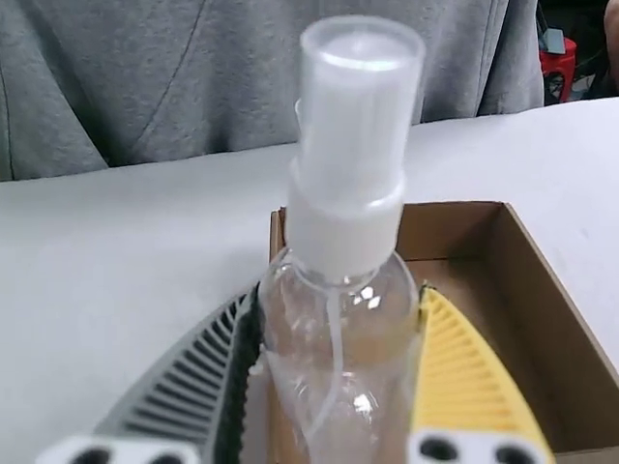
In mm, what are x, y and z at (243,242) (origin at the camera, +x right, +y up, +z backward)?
(-53, -6, -343)

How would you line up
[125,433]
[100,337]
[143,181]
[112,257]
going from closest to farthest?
1. [125,433]
2. [100,337]
3. [112,257]
4. [143,181]

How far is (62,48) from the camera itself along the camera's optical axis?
0.353 metres

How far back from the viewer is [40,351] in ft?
0.896

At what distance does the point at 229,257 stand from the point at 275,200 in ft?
0.248

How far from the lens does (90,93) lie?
37.9cm

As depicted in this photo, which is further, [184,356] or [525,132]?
[525,132]

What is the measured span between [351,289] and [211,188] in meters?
0.318

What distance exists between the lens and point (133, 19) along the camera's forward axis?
339mm

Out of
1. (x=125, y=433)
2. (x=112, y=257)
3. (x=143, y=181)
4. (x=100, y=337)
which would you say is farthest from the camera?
(x=143, y=181)

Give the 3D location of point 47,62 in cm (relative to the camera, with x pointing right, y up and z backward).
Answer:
(-21.8, 14.3, -36.3)

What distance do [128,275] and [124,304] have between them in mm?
30

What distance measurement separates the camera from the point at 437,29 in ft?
1.230

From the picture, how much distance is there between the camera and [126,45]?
13.80 inches

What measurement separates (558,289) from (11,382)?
311 mm

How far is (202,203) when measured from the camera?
385 millimetres

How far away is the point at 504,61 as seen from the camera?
42.5 cm

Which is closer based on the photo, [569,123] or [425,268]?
[425,268]

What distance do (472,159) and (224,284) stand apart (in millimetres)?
265

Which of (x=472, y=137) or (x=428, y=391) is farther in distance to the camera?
(x=472, y=137)

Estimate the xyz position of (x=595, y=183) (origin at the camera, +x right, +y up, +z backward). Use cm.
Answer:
(25.0, 4.5, -38.5)

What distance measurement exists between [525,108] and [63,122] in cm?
46.2

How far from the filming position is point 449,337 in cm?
10.8
